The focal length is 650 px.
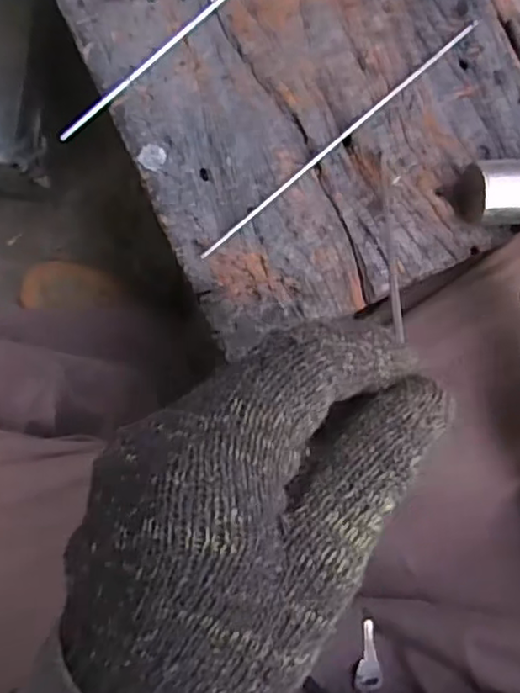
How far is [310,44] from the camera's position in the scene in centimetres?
38.6

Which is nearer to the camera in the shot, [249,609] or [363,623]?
[249,609]

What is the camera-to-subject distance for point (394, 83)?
386mm

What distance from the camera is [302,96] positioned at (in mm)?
387

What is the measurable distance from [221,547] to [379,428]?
57 millimetres

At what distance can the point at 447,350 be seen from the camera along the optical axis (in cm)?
42.8

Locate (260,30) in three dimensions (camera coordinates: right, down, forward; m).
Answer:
(0.000, -0.195, 0.384)

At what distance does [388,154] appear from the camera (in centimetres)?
38.7

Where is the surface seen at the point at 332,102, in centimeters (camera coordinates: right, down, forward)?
(4.5, -15.1, 38.7)

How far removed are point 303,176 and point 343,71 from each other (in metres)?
0.072

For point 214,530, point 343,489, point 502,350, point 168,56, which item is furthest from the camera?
point 502,350

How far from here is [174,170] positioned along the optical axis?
0.384 metres

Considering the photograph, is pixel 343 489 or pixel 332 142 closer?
pixel 343 489

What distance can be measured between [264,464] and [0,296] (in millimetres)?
685

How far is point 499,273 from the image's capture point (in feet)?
1.478

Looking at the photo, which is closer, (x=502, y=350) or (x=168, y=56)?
(x=168, y=56)

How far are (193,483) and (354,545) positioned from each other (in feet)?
0.171

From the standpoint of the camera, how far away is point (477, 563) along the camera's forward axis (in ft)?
1.325

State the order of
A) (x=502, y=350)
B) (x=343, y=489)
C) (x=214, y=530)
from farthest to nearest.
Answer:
(x=502, y=350), (x=343, y=489), (x=214, y=530)

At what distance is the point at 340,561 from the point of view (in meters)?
0.183

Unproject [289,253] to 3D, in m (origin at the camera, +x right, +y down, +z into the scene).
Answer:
(0.018, -0.056, 0.385)

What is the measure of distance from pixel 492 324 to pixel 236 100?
0.733 feet

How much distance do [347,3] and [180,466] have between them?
0.336m
